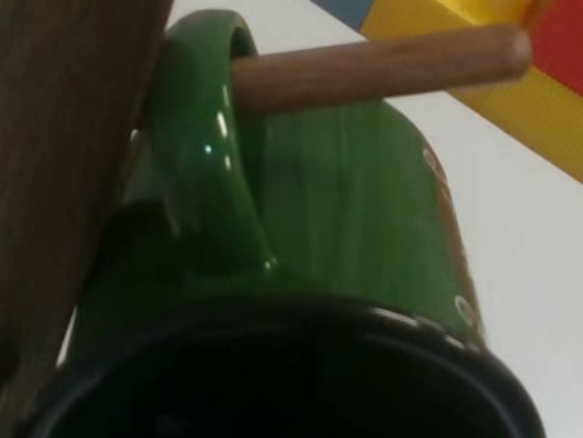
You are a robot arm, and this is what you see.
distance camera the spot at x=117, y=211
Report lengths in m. about 0.163 m
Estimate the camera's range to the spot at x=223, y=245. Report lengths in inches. about 5.4 in
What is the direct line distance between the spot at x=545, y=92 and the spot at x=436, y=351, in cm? about 79.2 cm
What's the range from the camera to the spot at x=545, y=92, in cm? about 88.8 cm
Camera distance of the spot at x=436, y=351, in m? about 0.141 m
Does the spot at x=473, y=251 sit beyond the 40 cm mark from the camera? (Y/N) Y
